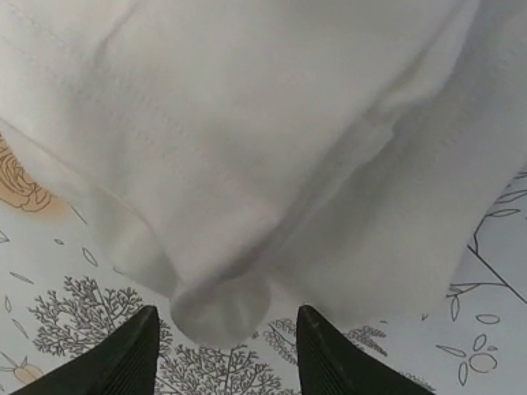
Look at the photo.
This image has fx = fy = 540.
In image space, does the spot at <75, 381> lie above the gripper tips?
No.
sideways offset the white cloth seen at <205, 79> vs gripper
Left by 0.4 cm.
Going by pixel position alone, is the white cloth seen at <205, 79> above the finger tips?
Yes.
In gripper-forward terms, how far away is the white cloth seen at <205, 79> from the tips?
1.6 cm.
